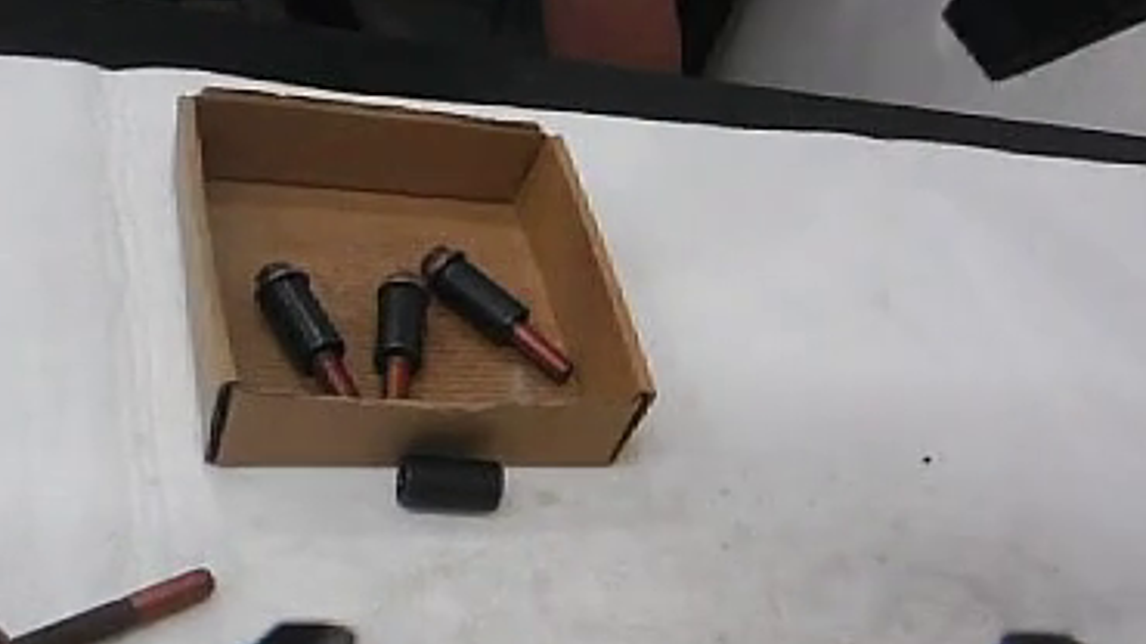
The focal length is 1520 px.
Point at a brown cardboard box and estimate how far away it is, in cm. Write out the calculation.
Position in the image: (329, 187)
Endpoints: (190, 277), (611, 277)
Span in the image = 611 - 190 = 421 px
True span: about 15.9 cm
Depth = focal length * true span / span in the image = 1520 * 15.9 / 421 = 57.4 cm
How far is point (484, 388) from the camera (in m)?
0.57
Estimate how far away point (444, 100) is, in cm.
70.0
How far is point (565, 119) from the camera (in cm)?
72.5
